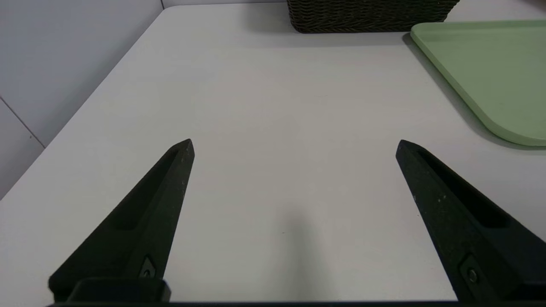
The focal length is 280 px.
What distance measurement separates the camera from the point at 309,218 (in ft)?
0.655

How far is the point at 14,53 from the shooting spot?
256 millimetres

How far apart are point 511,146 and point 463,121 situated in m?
0.045

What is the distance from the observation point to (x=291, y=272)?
17.3 cm

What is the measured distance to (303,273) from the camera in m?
0.173

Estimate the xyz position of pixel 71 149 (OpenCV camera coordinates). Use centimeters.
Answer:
(-19.2, -0.6, 26.1)

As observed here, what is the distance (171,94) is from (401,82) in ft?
0.889

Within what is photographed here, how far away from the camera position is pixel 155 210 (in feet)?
0.260

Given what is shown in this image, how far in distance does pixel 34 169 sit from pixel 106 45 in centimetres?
22.0

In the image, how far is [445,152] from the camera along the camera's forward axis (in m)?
0.242

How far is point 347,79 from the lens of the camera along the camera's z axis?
1.093 ft

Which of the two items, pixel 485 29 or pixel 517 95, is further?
pixel 485 29

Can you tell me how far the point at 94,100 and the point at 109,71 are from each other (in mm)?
98

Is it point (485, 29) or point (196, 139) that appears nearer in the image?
point (196, 139)

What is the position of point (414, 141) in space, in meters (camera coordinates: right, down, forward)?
(0.131, -0.013, 0.253)

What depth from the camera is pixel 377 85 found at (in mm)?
322

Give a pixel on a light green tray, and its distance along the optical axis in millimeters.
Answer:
[490,72], 330 millimeters

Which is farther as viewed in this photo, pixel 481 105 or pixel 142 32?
pixel 142 32
